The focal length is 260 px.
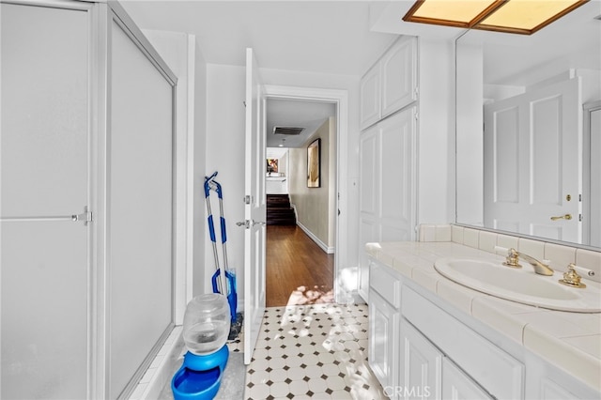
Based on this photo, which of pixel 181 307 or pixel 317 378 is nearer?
pixel 317 378

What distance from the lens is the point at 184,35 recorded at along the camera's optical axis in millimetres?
1965

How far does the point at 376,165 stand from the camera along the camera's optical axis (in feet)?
7.00

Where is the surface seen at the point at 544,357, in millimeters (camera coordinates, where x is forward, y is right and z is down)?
(549, 509, 329)

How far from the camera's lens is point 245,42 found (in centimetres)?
201

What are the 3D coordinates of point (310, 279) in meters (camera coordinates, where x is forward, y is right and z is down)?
(3.21, 0.12, 0.97)

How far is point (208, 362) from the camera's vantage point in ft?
4.81

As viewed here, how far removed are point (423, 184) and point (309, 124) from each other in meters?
3.51

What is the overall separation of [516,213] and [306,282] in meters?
2.28

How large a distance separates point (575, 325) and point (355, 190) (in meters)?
2.01

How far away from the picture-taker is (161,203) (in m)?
1.72

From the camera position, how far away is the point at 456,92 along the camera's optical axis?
5.07 feet

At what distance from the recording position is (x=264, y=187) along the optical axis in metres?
2.17

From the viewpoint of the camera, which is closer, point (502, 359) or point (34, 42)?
point (502, 359)

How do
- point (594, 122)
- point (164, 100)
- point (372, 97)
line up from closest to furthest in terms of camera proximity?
point (594, 122) < point (164, 100) < point (372, 97)

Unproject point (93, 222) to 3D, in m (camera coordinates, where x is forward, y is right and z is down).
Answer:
(1.07, -0.85, 0.09)

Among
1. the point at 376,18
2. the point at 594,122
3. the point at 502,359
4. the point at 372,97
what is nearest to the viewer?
the point at 502,359

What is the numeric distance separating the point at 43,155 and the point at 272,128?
4.15 metres

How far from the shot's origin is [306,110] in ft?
12.7

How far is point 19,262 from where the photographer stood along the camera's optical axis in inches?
39.9

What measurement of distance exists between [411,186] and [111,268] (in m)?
1.64

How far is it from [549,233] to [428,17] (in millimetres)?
1186

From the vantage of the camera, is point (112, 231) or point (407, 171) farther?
point (407, 171)
